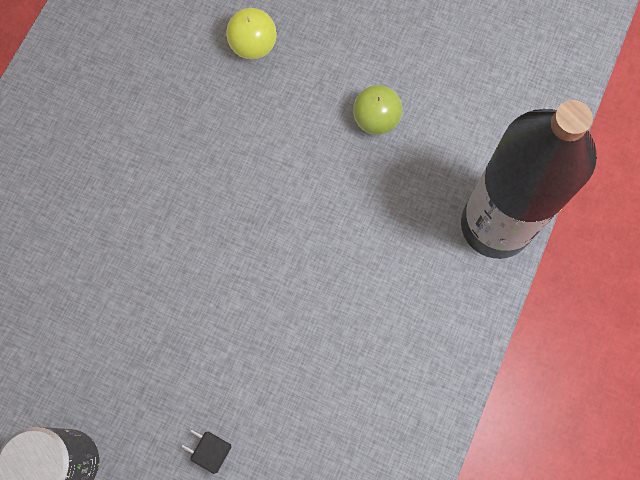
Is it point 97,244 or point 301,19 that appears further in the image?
point 301,19

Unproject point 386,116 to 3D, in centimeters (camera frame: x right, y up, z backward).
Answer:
(8.0, 14.8, -91.0)

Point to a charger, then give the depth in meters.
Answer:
[209, 451], 0.846 meters

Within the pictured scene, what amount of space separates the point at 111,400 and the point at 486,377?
43.5cm

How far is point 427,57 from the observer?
38.74 inches

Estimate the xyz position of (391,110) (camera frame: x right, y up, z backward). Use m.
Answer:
(0.086, 0.156, -0.910)

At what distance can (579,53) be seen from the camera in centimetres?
98.1

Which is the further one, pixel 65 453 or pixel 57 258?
pixel 57 258

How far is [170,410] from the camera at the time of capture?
2.865 ft

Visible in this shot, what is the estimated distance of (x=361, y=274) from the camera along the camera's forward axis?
91.0 centimetres

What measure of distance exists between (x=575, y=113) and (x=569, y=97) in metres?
0.366

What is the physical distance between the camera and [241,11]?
0.948 metres

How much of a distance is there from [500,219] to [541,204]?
0.079m

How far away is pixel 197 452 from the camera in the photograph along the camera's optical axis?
2.776 ft

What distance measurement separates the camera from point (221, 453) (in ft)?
2.773

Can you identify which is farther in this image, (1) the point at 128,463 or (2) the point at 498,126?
(2) the point at 498,126

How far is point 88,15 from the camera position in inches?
39.80

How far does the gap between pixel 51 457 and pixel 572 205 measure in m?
1.249
